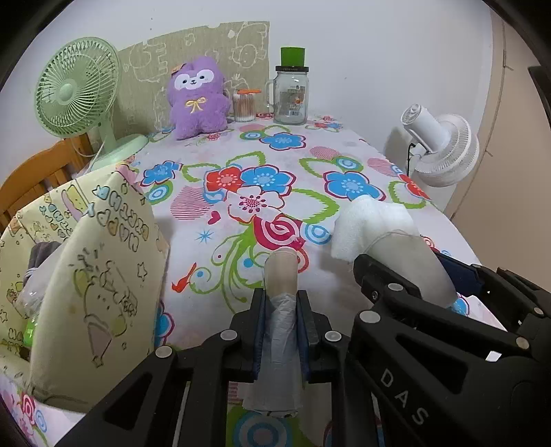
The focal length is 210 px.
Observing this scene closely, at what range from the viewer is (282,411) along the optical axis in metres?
0.07

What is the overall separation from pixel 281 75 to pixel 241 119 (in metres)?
0.15

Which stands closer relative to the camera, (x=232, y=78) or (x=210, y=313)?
(x=210, y=313)

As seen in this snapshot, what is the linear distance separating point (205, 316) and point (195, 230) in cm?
9.4

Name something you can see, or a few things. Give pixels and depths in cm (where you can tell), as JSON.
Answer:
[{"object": "white fan", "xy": [444, 147], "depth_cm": 46.4}, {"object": "purple plush toy", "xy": [198, 98], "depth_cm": 35.0}, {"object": "cream printed fabric bag", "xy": [90, 261]}, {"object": "glass mug jar", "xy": [290, 94]}, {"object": "cotton swab jar", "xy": [245, 104], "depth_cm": 42.3}, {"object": "flowered tablecloth", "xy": [261, 192], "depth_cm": 24.5}]

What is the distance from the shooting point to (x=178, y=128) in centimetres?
37.5

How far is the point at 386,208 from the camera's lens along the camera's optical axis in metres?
0.13

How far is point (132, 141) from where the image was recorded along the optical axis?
0.38 metres

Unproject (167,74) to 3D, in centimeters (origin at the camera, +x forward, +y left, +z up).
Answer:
(36.7, 28.6, 43.1)

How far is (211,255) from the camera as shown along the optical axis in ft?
0.60

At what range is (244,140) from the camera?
0.36 metres

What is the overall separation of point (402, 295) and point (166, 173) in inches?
13.23

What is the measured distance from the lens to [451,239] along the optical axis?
19.7 centimetres

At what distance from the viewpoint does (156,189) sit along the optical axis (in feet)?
0.85

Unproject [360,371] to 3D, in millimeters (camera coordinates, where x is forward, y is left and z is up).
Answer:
(54, -26, -41)

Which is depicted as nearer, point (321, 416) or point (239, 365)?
point (239, 365)

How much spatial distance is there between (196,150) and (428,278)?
1.265 ft

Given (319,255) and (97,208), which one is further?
(319,255)
